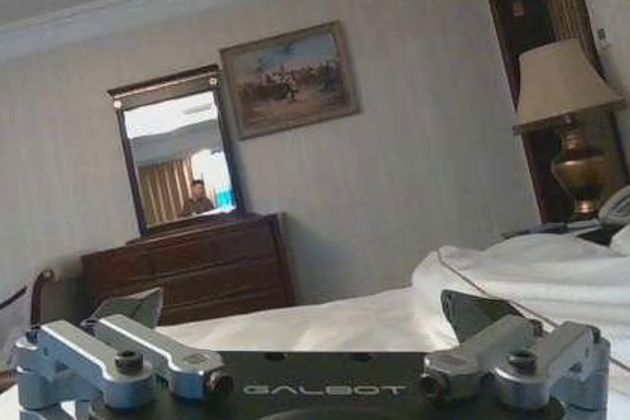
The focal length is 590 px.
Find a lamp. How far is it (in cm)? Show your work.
Pixel: (561, 86)
Edge pixels: (527, 51), (603, 170)
Apparent span = √((603 - 527)² + (170 - 51)²) = 141 px
True span ≈ 55.4 cm
Depth = focal length × true span / apparent span = 590 × 55.4 / 141 = 231.8 cm
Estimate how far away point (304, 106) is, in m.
3.709
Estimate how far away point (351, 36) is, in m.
3.710
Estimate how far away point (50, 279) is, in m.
3.082
